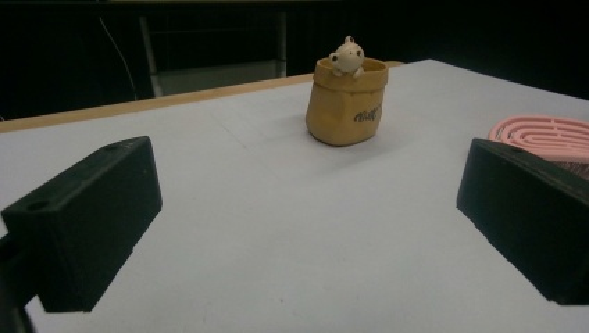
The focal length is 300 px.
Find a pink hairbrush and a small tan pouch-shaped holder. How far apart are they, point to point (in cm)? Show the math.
Pink hairbrush: pixel (553, 136), depth: about 27.9 cm
Small tan pouch-shaped holder: pixel (345, 111), depth: about 30.4 cm
Difference in the image plane: about 19.3 cm
Depth difference = 30.4 - 27.9 = 2.5 cm
Total distance = sqrt(difference in the image plane^2 + depth difference^2) = sqrt(19.3^2 + 2.5^2) = 19.5 cm
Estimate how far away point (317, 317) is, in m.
0.16
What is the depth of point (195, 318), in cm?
15.9
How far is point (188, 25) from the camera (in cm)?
155.6
